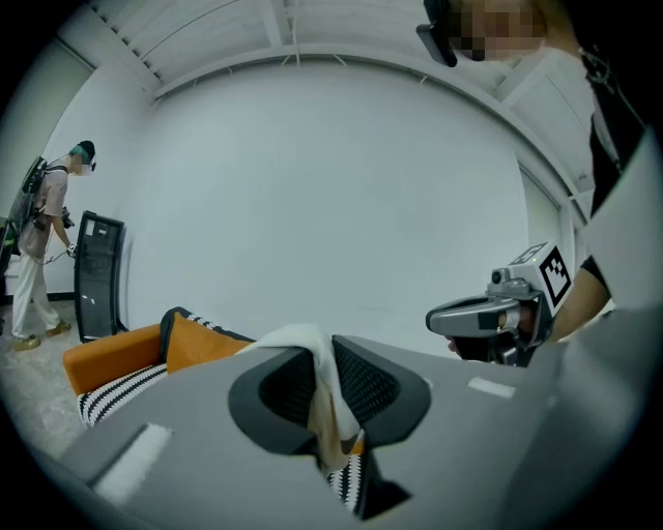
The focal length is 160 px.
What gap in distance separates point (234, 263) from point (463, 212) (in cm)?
124.9

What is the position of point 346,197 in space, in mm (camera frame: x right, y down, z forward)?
(74, -315, 710)

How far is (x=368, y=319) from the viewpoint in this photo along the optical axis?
2.254 feet

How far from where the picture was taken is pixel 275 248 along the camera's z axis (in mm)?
712

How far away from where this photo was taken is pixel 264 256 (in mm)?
712

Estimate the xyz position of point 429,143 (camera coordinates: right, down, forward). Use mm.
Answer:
(589, -719, 707)

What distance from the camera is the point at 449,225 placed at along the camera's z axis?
689 millimetres

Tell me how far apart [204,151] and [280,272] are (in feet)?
3.346

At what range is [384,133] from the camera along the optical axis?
717 millimetres

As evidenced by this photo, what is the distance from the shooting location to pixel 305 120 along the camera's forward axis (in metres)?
0.736

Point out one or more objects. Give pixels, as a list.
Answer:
- cream cloth [300,340]

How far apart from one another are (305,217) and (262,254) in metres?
0.267

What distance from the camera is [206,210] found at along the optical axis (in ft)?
2.403

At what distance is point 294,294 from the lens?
27.59 inches

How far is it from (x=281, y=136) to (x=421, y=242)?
0.966 meters
